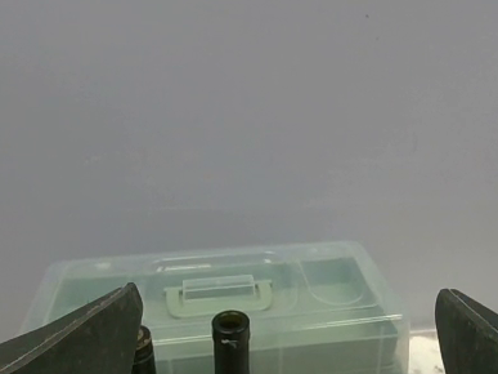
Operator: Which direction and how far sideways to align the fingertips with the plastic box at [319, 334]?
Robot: 1.6 cm to the right.
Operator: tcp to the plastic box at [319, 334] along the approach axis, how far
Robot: 17.9 cm.
